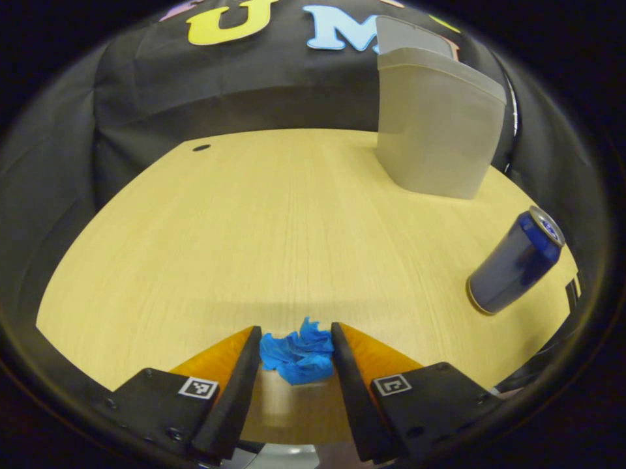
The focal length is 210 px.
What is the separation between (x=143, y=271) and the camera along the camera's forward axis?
0.592 ft

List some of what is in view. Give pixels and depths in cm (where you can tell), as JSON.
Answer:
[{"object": "light wooden desk", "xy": [267, 221], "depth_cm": 24.8}, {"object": "can", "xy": [515, 260]}]

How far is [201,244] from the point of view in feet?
0.710

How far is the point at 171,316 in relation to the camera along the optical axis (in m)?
0.145

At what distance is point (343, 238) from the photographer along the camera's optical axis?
0.750 ft

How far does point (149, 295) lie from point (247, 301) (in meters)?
0.111

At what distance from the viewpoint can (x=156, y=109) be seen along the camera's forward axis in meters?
0.454

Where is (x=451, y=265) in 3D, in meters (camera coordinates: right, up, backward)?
(0.158, -0.038, -0.198)

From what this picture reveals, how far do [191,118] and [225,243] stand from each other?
649 mm

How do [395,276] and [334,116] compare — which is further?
[334,116]

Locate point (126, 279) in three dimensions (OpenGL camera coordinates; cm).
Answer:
(-21.9, -6.0, -16.8)

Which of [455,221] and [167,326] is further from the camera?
[455,221]

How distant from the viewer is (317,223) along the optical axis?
0.247 metres

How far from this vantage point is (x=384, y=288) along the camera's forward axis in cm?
17.9

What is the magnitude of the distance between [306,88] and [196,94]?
1.208ft

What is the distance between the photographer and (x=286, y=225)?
24.3 centimetres

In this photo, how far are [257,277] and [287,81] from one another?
683 millimetres

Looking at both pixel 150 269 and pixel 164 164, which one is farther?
pixel 164 164
